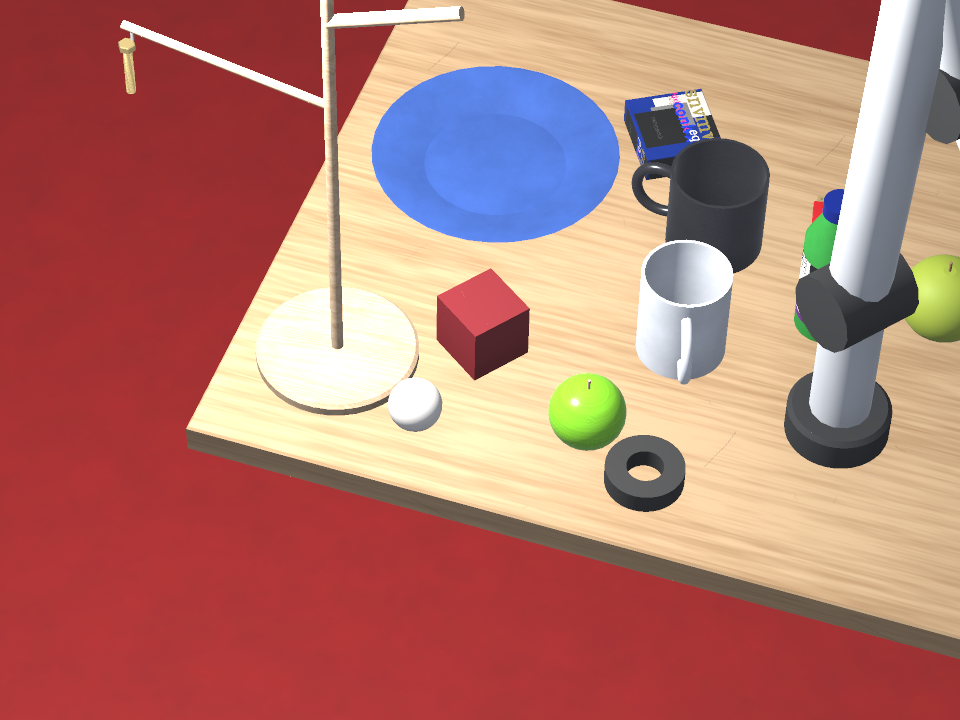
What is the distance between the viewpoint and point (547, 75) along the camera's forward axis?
294.4 centimetres

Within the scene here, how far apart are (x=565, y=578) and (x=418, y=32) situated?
77.9 centimetres

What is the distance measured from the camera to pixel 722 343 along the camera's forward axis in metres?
2.72

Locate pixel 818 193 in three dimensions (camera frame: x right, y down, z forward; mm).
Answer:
(310, -152, 2875)

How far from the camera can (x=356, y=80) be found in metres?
4.05

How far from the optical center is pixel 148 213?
12.764ft

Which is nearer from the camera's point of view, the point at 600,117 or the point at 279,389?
the point at 279,389

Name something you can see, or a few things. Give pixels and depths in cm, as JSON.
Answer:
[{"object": "mug", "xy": [713, 197], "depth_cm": 285.1}, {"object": "bolt", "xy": [127, 50], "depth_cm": 250.6}]

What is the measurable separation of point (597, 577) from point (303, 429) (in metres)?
0.91

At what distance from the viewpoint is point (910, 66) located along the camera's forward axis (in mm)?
2314

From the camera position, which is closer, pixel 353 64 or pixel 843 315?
pixel 843 315

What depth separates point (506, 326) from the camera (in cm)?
269.6

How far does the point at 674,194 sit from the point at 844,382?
0.27 m

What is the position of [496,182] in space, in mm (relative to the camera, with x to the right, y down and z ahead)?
(15, -162, 2872)

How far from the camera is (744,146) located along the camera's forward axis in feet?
9.16

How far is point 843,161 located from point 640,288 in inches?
12.39

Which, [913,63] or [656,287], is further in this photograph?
[656,287]

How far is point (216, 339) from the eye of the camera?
3.75 metres
